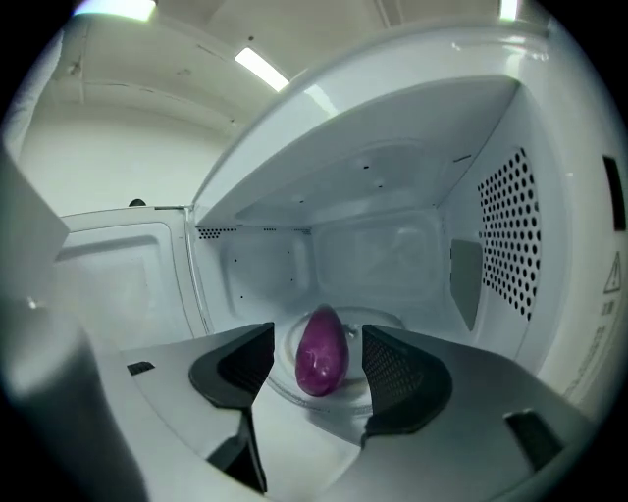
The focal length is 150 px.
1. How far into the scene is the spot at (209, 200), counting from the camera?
I'd say 5 in.
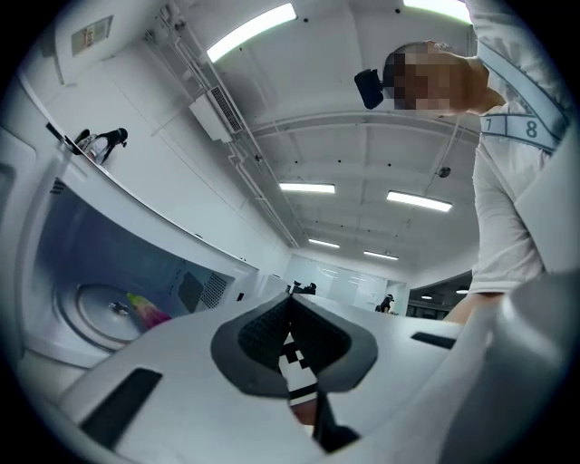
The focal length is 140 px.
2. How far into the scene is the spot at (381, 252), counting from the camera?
I'd say 206 in.
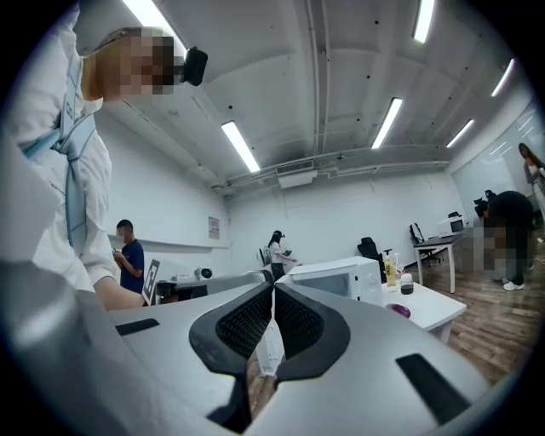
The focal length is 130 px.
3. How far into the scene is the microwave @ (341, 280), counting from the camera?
I'd say 29 in.
